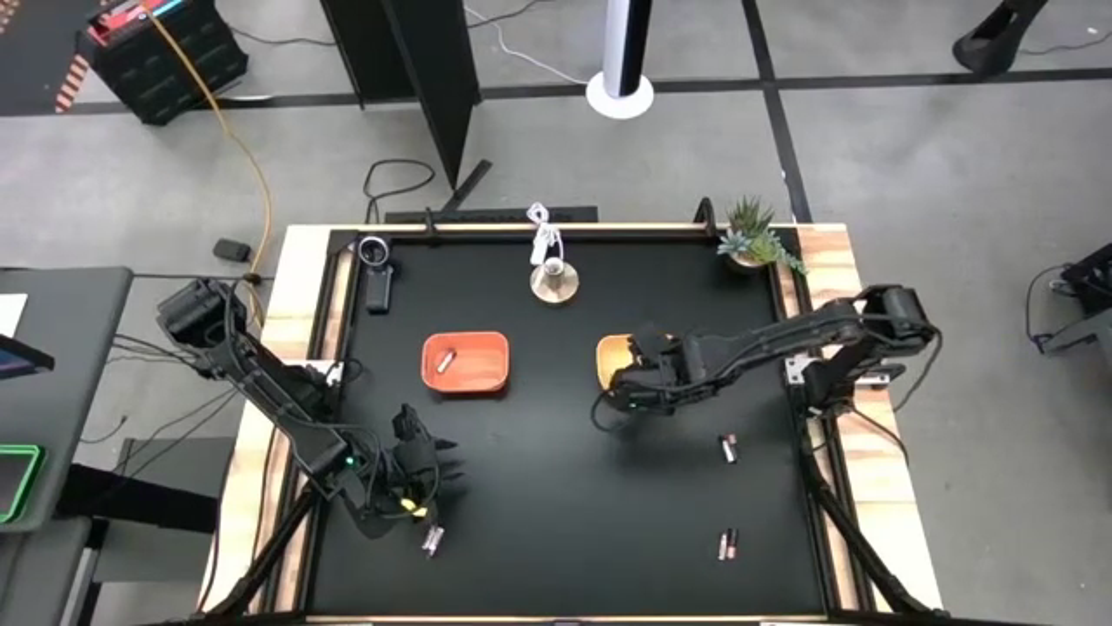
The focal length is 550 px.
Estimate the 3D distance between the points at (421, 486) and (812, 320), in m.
0.613
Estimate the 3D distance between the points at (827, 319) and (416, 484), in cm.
63.9
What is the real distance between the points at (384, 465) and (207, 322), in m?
0.312
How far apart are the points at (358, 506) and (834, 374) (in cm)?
72.2
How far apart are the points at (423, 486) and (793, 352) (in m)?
0.573
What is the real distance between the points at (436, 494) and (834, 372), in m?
0.646
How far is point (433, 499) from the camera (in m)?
0.846
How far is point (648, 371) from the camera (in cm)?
79.9
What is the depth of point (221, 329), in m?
0.726
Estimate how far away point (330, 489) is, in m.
0.761
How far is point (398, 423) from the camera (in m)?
0.902
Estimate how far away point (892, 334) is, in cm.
67.3
